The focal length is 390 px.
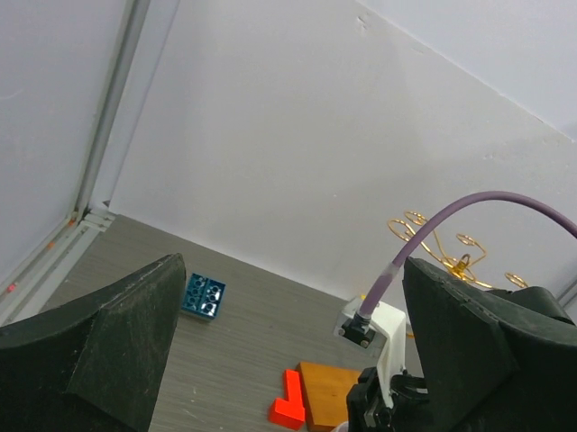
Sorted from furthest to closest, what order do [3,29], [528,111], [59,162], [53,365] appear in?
[528,111] > [59,162] > [3,29] > [53,365]

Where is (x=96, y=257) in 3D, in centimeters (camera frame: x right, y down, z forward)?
(-34.6, 7.6, 71.1)

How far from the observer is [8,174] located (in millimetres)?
503

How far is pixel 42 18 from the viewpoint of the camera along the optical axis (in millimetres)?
429

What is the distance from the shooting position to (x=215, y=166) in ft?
2.691

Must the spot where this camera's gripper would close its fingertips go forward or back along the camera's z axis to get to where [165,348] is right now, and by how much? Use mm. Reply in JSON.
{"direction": "back", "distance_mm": 20}

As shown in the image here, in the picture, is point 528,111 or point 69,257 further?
point 528,111

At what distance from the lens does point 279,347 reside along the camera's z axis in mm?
725

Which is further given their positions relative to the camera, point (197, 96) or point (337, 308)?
point (337, 308)

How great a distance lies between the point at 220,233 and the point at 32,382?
83.7 centimetres

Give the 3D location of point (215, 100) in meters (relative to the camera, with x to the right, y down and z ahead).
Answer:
(-0.142, -0.224, 0.758)

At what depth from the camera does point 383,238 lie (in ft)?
3.037

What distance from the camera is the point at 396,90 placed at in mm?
766

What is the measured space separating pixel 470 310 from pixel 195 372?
58.5 centimetres

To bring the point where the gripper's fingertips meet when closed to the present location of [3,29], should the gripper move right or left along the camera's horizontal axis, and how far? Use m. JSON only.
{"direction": "left", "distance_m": 0.271}

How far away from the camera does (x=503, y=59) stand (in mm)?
748

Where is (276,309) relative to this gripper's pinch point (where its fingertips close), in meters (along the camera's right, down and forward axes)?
(-0.026, 0.177, 0.667)

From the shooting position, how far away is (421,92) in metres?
0.771

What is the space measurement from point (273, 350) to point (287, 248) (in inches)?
10.65

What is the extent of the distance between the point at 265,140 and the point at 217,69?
0.533ft

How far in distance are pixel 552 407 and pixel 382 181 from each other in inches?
32.22

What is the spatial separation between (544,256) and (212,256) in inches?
32.78

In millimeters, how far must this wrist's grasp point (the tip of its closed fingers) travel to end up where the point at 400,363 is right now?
212

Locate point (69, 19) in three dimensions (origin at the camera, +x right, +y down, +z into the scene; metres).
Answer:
(-0.270, -0.244, 0.486)

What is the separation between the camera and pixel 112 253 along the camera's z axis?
0.739 metres

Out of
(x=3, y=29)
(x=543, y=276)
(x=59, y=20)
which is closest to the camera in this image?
(x=3, y=29)

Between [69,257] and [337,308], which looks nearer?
[69,257]
